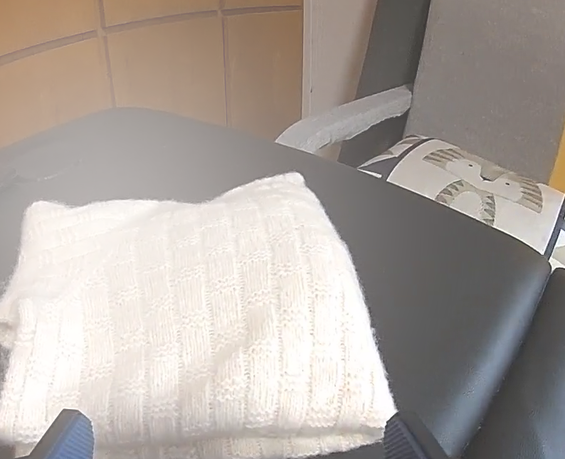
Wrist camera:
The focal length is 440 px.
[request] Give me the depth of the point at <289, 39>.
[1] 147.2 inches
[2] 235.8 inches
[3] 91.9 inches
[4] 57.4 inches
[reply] 4
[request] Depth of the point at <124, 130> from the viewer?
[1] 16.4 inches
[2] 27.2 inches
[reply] 2
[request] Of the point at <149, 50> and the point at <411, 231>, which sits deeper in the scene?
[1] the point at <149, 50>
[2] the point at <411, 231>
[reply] 1
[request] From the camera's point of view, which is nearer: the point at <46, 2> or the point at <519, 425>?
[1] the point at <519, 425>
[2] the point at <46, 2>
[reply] 1
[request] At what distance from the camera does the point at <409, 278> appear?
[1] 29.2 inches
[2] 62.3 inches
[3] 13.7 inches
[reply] 3
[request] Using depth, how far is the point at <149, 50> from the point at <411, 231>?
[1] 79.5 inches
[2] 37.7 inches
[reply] 2
